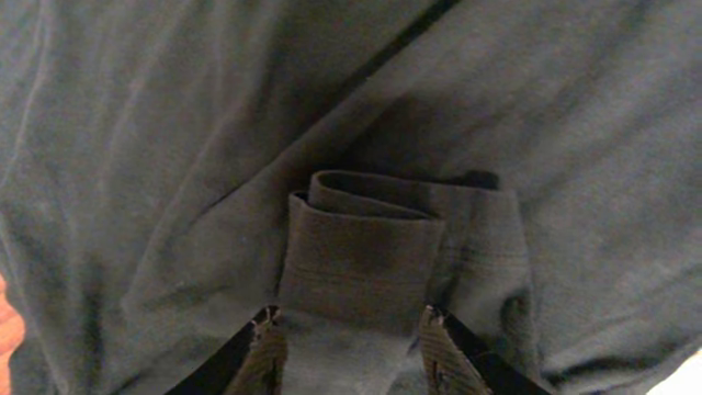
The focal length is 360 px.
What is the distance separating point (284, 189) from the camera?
14.0cm

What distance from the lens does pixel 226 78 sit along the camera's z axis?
147mm

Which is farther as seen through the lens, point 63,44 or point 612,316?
point 63,44

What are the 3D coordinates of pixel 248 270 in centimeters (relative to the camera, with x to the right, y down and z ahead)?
(-4.3, 3.0, 14.5)

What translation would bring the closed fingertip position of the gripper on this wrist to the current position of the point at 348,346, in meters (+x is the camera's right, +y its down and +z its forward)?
(-0.001, 0.019, 0.032)

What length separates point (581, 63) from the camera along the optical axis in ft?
0.37

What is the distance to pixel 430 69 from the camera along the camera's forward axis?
126mm

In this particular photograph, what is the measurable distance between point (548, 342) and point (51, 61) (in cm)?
24.3

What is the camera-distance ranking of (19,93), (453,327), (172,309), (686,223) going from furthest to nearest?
(19,93) > (172,309) > (686,223) > (453,327)

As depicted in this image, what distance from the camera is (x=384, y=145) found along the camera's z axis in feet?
0.43

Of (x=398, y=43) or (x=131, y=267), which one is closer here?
(x=398, y=43)

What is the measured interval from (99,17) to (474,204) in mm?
183

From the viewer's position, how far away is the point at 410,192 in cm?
12.6

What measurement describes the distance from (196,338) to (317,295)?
66mm

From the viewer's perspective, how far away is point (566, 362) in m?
0.12

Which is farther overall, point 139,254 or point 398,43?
point 139,254

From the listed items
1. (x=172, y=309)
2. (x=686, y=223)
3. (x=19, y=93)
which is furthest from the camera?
(x=19, y=93)

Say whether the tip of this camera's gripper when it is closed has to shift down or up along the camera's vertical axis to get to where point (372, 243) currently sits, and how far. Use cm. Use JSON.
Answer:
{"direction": "up", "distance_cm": 1.8}

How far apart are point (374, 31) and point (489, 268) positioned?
0.09 meters

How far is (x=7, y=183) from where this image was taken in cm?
17.9

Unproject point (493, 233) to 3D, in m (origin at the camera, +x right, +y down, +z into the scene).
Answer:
(0.046, 0.012, 0.119)

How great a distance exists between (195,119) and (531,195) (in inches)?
5.28

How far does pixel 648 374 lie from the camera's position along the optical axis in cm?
11.0

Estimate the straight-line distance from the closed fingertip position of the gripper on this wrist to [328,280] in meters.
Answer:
0.03

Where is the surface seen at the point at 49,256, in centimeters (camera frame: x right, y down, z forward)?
(-14.9, 2.9, 17.2)

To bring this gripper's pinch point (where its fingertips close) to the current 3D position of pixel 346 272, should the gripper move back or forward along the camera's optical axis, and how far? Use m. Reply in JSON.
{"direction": "forward", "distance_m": 0.028}

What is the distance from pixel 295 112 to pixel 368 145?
3.2cm
